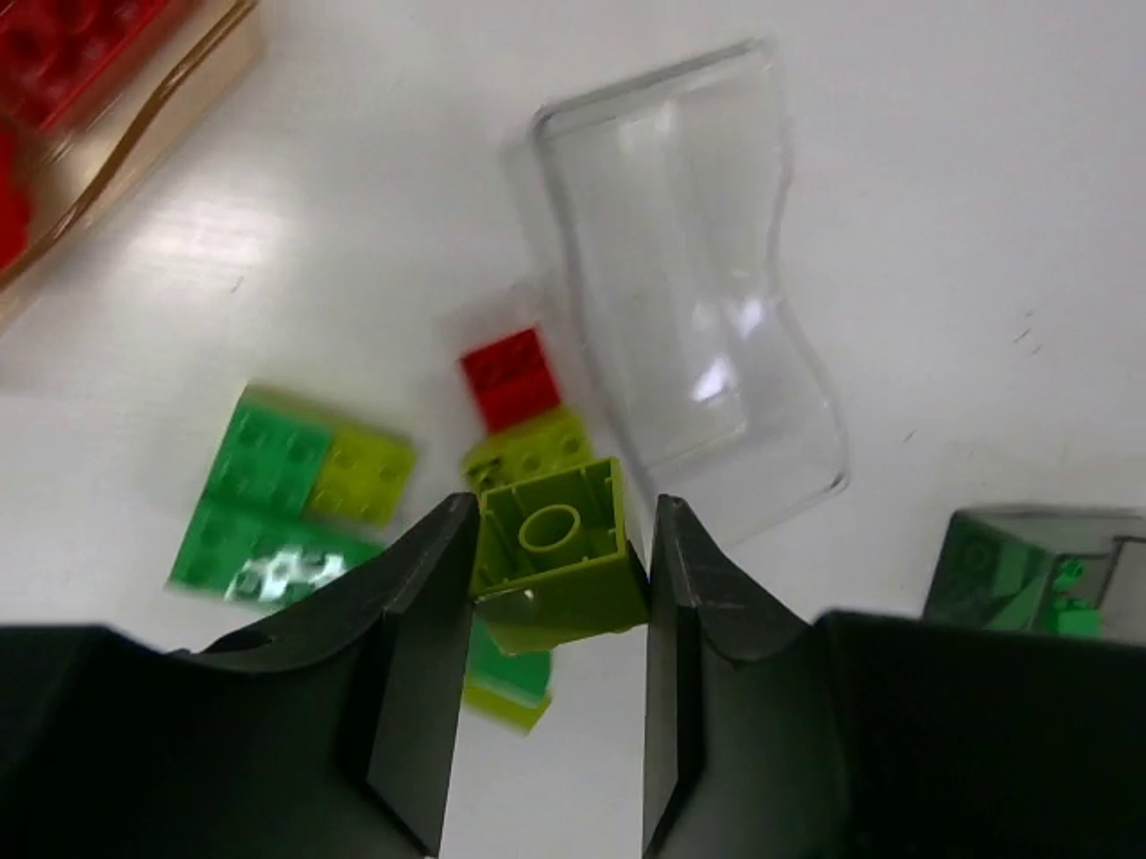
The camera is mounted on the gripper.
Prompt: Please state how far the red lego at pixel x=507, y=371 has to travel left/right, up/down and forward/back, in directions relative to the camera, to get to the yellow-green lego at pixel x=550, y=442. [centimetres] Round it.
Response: right 2 cm / down 3 cm / back 1 cm

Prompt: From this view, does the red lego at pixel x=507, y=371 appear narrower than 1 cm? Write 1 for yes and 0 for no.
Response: 0

